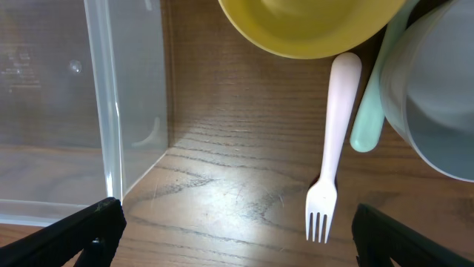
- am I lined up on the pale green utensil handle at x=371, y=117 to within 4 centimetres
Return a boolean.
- False
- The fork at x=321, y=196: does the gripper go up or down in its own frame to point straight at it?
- It's down in the gripper's frame.
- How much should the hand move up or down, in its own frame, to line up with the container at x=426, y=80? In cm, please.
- You'd move 3.3 centimetres up.
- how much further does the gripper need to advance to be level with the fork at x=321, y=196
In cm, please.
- About 9.6 centimetres, forward only.
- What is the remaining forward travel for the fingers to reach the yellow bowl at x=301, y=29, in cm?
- 12.8 centimetres more.
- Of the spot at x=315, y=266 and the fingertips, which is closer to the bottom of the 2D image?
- The spot at x=315, y=266 is closer to the bottom edge than the fingertips.
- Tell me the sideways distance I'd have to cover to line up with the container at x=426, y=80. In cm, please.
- Roughly 14.3 centimetres right.
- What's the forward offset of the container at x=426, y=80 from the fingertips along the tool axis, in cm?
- About 10.7 centimetres, forward only.
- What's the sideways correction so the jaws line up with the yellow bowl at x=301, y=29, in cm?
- Best guess: 5.0 centimetres right.
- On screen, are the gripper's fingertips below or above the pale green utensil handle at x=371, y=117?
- In the picture, the gripper's fingertips are below the pale green utensil handle at x=371, y=117.
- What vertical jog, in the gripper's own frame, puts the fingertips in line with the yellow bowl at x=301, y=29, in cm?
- The gripper should go 6.7 centimetres up.
